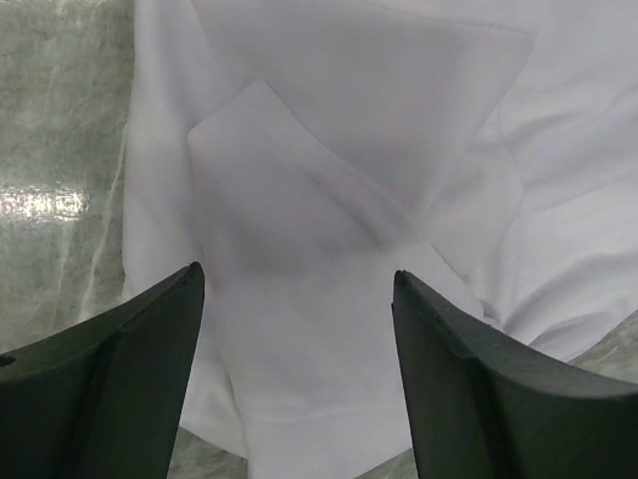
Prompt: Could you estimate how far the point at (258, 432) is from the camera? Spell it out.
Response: Twenty-four centimetres

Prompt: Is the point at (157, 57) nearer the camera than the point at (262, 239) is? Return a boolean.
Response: True

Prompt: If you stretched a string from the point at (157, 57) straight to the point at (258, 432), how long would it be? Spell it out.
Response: Seventeen centimetres

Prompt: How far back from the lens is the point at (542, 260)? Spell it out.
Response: Twenty-seven centimetres

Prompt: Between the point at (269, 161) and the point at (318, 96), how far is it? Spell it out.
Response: Three centimetres

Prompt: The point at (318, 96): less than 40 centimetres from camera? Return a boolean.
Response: True

